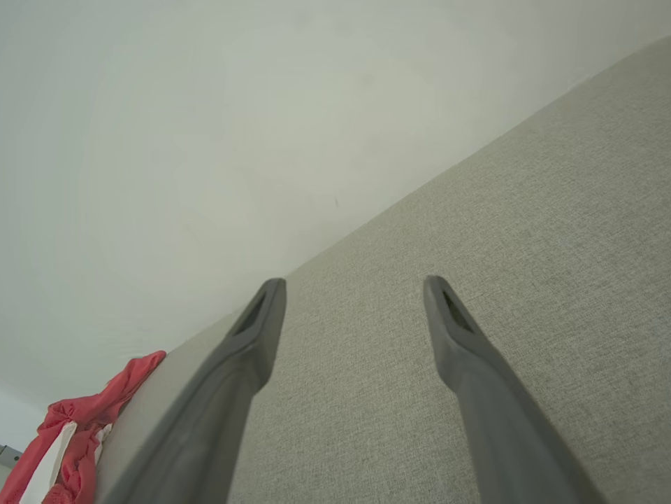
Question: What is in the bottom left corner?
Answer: Crumpled red and white fabric

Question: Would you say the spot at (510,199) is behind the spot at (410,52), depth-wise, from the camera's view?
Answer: No.

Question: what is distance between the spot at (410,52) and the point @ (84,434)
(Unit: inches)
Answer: Best guess: 29.6 in.

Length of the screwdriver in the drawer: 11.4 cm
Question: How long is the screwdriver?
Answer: 11.4 cm

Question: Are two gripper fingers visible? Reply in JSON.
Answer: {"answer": "yes"}

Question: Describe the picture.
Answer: Two grey gripper fingers reach over a plain grey, fabric-like surface beside a pale wall, with crumpled red and white cloth at the lower left.

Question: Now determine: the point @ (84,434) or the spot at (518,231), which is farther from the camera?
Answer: Farther: the point @ (84,434)

